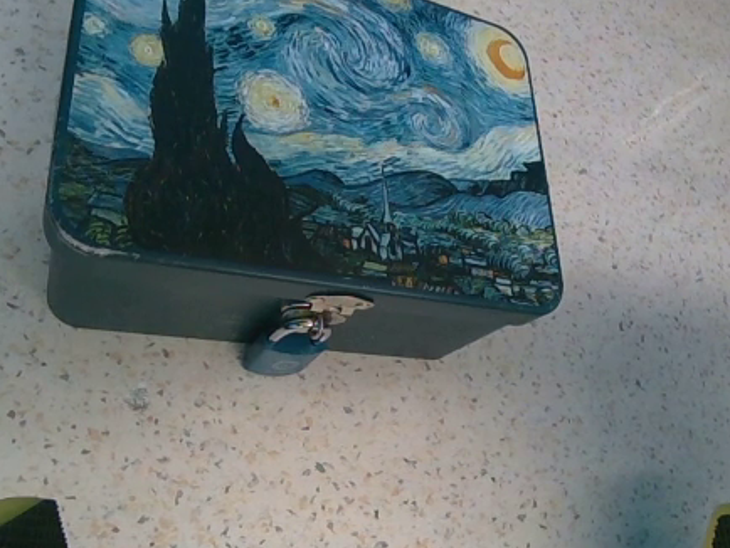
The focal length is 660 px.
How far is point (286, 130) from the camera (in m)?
0.209
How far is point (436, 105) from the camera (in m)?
0.243
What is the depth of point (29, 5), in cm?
26.5
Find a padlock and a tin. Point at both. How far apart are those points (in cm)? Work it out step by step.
Padlock: at (288, 345), depth ≈ 23.5 cm
Tin: at (320, 111), depth ≈ 21.7 cm
Gap across the image ≈ 8.0 cm
Depth gap = 23.5 - 21.7 = 1.8 cm
Total distance = √(gap across the image² + depth gap²) = √(8.0² + 1.8²) = 8.2 cm
